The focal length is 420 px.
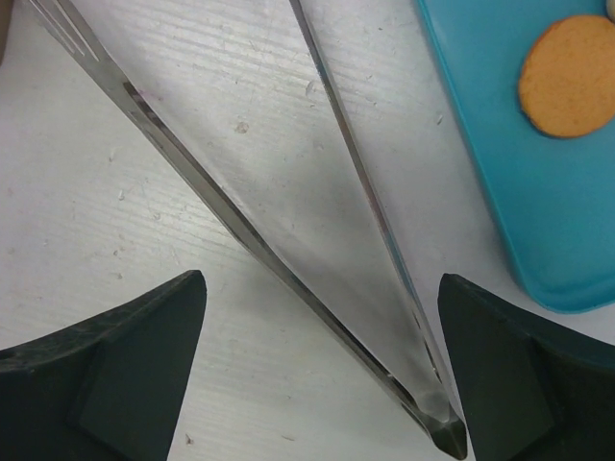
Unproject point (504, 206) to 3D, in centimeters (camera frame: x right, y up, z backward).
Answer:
(8.2, 1.0, -17.0)

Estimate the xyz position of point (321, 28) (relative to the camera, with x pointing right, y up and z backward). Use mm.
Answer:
(6, 80, -165)

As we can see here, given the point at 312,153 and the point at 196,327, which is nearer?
the point at 196,327

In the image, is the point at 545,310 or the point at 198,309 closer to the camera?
the point at 198,309

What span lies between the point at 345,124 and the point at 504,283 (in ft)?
0.32

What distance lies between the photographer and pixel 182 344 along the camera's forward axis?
0.13 metres

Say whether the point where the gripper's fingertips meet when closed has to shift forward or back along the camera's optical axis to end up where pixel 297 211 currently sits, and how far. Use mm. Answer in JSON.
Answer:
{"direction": "forward", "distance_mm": 32}

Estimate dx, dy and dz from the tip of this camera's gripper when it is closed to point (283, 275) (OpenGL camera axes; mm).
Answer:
(-15, -2, -39)

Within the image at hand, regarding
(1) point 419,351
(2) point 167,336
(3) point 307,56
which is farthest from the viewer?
(1) point 419,351

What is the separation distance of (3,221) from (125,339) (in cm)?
14.5

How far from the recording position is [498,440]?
0.10m

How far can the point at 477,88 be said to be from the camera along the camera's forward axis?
161 millimetres

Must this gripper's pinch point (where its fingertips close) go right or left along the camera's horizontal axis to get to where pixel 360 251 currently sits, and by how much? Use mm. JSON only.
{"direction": "right", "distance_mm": 19}

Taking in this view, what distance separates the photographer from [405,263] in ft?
0.60

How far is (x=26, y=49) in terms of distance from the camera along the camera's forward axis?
0.580 ft

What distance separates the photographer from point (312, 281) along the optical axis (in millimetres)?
188

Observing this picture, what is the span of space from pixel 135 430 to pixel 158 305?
0.03 m

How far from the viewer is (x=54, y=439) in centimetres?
6.9

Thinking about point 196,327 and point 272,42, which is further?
point 272,42

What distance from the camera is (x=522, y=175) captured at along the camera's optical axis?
0.17 m

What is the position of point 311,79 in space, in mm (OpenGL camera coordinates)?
(2, 61, -169)

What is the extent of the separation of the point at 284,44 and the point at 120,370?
0.437ft

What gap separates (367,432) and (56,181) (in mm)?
185

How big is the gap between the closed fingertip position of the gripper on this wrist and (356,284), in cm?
4.1

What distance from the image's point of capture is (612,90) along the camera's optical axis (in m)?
0.15

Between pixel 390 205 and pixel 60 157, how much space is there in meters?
0.14

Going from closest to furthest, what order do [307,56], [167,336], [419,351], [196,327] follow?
[167,336] → [196,327] → [307,56] → [419,351]
